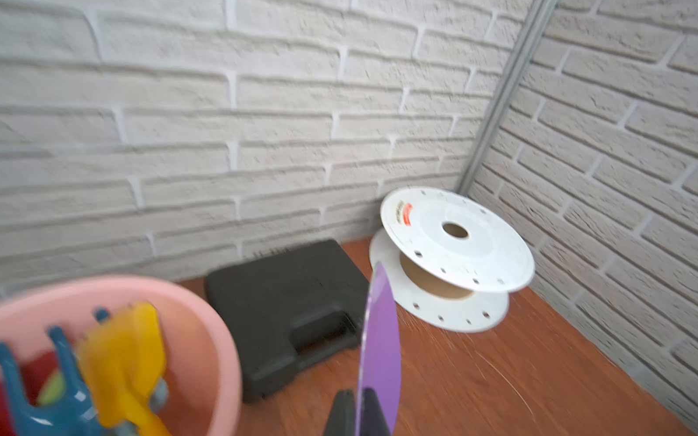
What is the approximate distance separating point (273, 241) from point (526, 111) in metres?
0.616

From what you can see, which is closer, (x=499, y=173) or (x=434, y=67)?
(x=434, y=67)

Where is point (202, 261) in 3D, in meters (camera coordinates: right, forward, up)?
(-0.267, 0.547, -0.076)

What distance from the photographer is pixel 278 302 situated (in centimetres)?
42.2

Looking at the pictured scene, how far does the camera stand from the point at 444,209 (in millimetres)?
632

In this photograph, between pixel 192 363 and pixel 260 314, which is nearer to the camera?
pixel 192 363

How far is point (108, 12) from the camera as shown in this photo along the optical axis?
323mm

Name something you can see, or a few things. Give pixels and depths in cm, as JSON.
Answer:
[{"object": "purple spade", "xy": [380, 337], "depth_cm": 10.9}]

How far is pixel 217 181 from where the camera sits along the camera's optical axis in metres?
0.482

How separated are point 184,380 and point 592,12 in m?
0.830

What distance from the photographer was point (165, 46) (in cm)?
36.1

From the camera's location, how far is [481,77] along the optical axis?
2.109 feet

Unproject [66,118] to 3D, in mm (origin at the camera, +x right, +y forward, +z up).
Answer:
(-324, 353, 106)

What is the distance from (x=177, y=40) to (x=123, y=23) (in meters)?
0.050

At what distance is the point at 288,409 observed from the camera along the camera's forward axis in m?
0.372

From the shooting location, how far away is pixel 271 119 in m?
0.469

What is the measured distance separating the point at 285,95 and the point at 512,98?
0.529m

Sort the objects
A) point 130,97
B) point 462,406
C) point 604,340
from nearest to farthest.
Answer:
1. point 130,97
2. point 462,406
3. point 604,340
